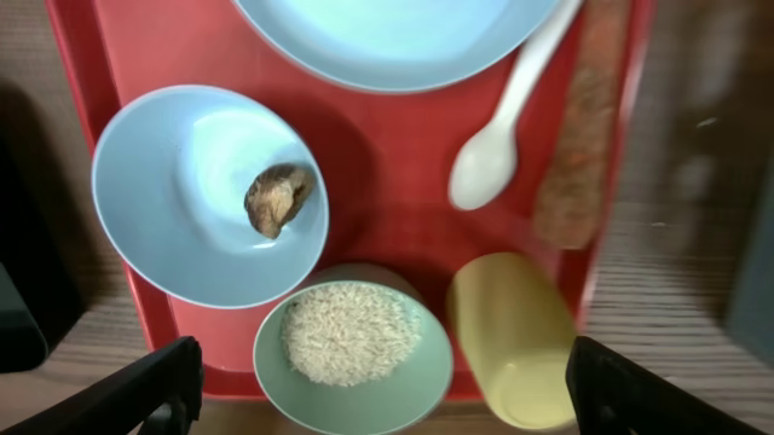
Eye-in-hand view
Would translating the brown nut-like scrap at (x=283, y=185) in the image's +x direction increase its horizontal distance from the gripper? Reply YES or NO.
NO
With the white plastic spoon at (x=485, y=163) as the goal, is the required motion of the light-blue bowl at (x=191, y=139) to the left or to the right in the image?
right
